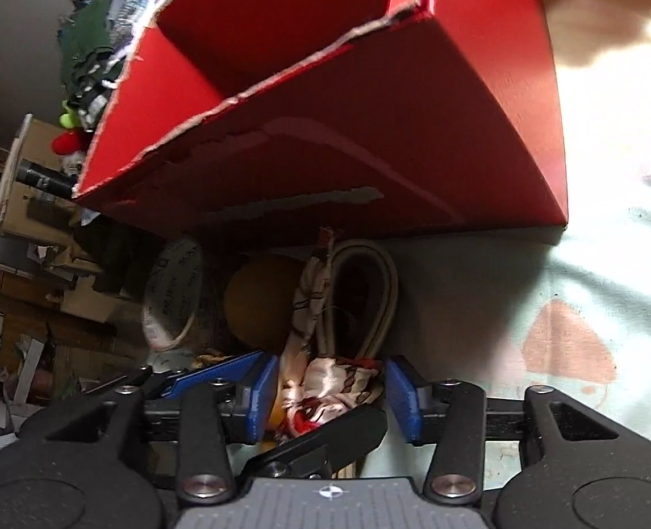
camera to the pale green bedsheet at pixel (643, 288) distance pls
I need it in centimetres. Estimated at 13.5 cm.
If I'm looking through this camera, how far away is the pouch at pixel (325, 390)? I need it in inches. Estimated at 7.0 in.
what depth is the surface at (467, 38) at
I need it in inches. The surface at (467, 38) sits about 3.6 in away.
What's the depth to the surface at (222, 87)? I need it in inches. The surface at (222, 87) sits about 14.8 in away.
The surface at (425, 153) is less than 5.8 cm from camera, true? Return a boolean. False
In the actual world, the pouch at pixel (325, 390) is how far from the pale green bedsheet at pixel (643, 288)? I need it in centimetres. They're about 14.2 cm apart.
